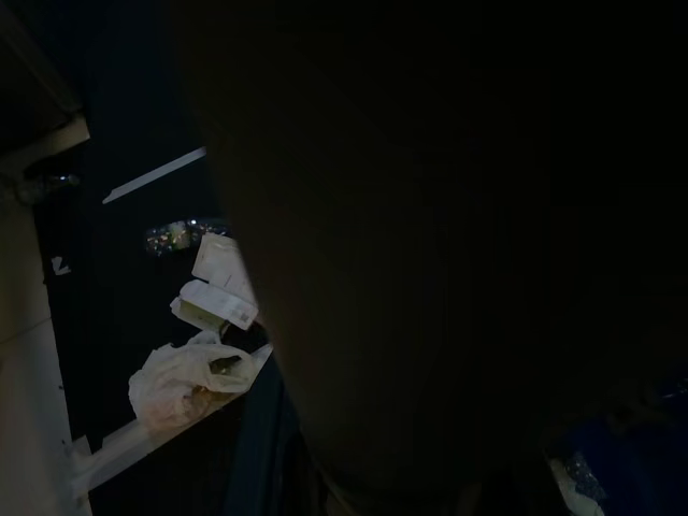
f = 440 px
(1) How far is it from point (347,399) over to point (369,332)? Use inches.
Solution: 0.4 inches
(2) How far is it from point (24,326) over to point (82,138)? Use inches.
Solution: 17.5 inches
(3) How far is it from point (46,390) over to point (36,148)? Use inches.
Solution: 22.9 inches
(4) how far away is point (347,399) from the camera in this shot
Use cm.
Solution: Roughly 5.9 centimetres.
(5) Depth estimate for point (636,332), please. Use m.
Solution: Somewhere near 0.059 metres.
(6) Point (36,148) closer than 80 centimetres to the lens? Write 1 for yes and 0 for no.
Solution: 0
